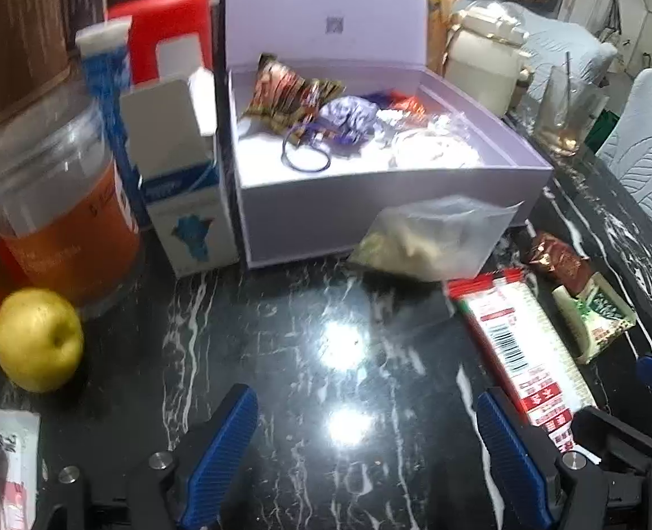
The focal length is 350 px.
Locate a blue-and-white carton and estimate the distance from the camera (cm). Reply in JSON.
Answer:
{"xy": [185, 197], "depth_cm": 16.3}

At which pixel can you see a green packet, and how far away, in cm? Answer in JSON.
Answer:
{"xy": [597, 316], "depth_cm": 17.3}

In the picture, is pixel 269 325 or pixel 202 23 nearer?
pixel 269 325

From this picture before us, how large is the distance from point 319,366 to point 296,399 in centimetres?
2.1

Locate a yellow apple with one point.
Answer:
[38, 338]

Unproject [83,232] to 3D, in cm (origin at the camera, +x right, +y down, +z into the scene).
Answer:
(-12.4, -2.0, 14.5)

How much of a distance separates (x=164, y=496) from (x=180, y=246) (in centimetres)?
14.5

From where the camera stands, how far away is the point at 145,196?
15.3 cm

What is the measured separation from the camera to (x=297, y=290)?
198 millimetres

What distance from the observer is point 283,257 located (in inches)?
8.21

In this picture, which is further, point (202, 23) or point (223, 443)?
point (202, 23)

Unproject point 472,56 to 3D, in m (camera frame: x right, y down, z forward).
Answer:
(0.161, -0.249, 0.325)

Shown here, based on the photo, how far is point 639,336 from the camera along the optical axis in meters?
0.18

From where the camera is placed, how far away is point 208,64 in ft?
0.75

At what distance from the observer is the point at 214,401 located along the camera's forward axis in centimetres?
15.1

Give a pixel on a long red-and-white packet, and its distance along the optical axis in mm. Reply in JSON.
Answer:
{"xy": [518, 355], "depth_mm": 163}

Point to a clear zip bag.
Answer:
[433, 242]

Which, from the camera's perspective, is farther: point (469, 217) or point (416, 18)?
point (416, 18)

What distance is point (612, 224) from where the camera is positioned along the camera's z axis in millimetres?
279

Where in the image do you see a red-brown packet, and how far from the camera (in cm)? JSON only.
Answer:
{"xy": [558, 259], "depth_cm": 21.4}

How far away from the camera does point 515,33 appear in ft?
0.95

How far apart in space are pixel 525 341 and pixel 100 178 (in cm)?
24.5

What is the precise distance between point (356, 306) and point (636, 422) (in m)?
0.20
